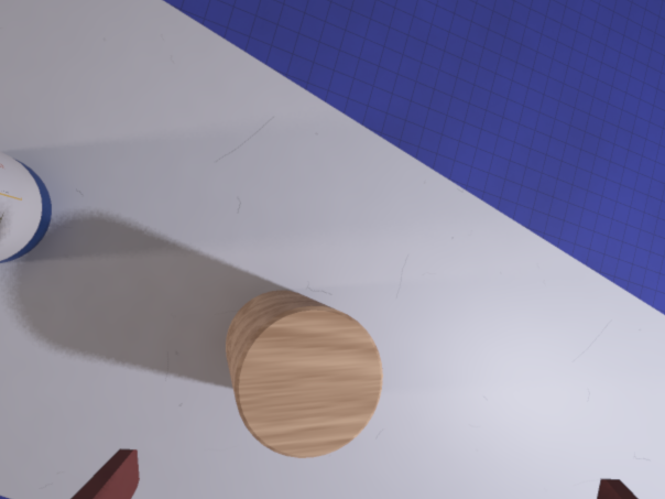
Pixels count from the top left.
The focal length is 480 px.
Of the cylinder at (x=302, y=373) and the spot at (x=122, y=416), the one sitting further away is the spot at (x=122, y=416).
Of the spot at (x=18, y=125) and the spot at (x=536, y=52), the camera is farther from the spot at (x=536, y=52).
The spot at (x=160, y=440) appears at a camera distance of 0.241 meters.
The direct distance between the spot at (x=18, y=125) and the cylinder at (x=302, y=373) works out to 0.178 meters.
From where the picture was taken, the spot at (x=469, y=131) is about 0.288 meters away.
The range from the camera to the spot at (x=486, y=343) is 0.289 meters.
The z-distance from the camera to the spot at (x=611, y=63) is 0.315 meters.
